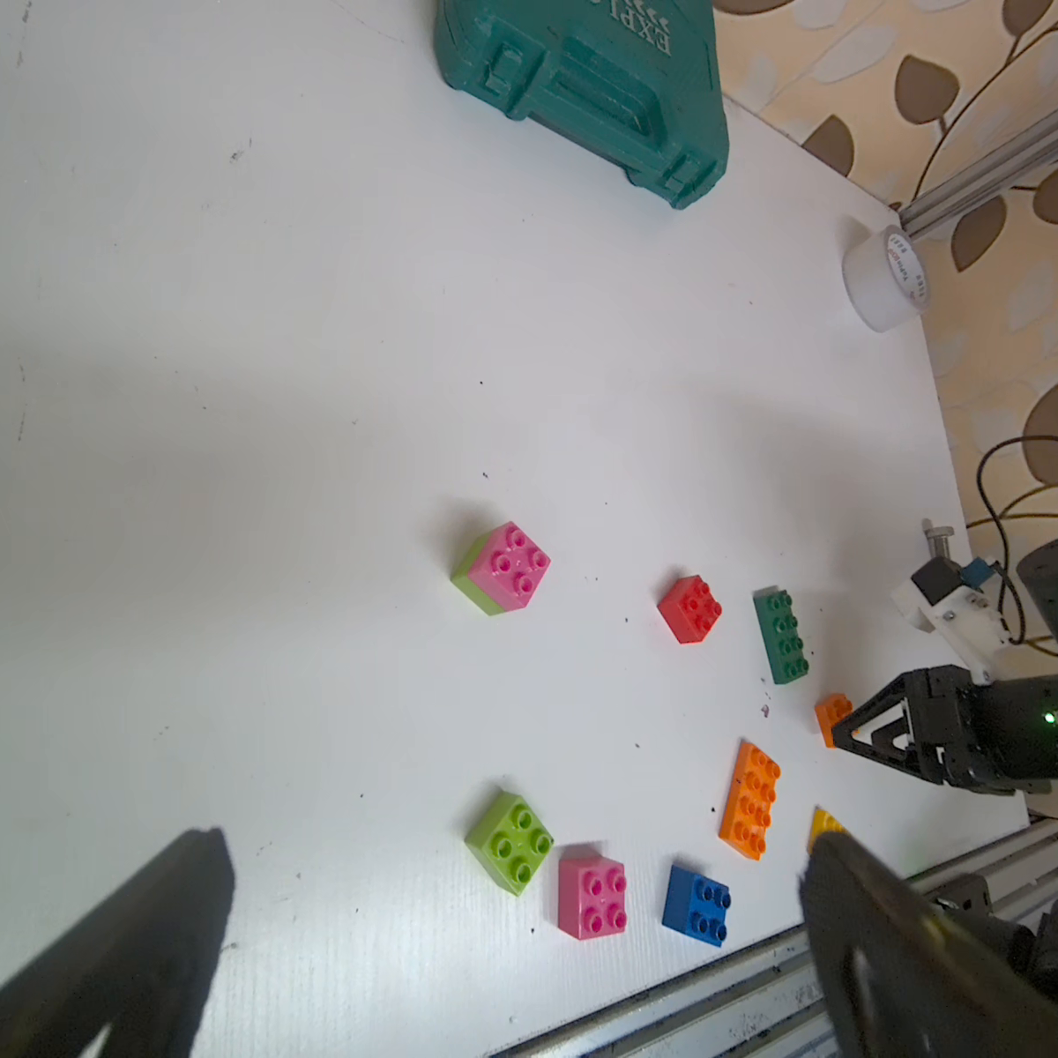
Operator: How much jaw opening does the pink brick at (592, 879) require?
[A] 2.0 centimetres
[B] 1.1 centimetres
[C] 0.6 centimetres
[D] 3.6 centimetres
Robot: D
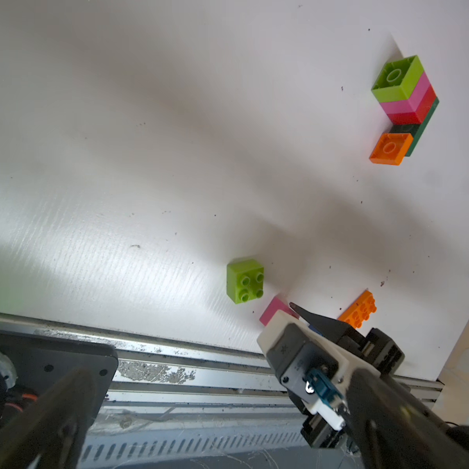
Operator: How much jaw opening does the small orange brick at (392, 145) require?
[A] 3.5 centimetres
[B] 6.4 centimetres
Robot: A
